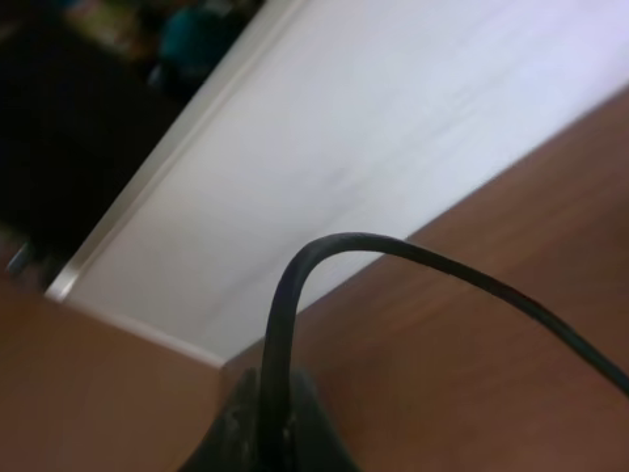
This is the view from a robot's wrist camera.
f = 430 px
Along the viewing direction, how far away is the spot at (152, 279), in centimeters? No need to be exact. Relative to the camera, the spot at (152, 279) sits at a depth of 74 cm.
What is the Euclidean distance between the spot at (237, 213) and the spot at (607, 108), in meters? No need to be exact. The 3D distance between the spot at (237, 213) and the spot at (607, 108) comes to 0.51 m.
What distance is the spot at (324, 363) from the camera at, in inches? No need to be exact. The range from the camera to the spot at (324, 363) is 27 in.
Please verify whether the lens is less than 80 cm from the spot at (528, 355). yes
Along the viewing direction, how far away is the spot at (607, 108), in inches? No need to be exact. Relative to the camera, the spot at (607, 108) sits at a depth of 22 in.
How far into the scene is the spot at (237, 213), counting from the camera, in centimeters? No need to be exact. Looking through the camera, the spot at (237, 213) is about 66 cm away.
